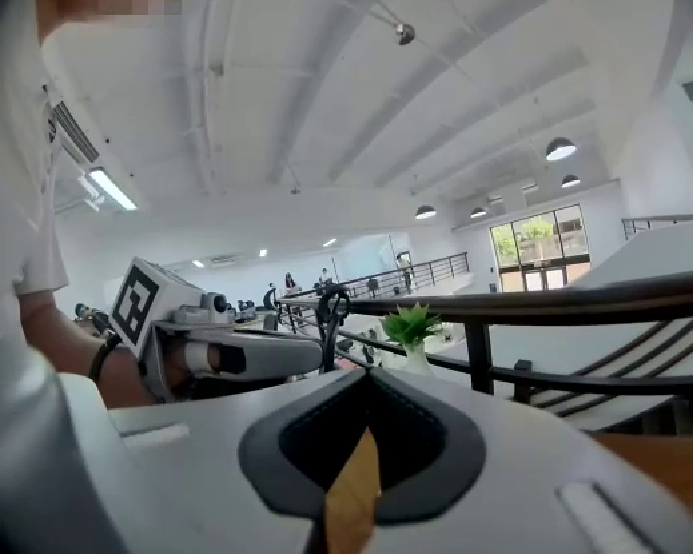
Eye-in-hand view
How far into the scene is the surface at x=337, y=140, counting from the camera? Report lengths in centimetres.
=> 351
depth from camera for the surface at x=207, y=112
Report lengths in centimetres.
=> 178
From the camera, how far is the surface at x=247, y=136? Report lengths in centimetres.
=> 281
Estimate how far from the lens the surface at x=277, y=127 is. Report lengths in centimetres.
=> 280
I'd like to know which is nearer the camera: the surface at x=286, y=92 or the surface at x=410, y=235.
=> surface at x=286, y=92
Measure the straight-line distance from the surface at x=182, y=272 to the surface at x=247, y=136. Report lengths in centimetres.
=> 366
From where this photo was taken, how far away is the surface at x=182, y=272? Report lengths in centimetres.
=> 441
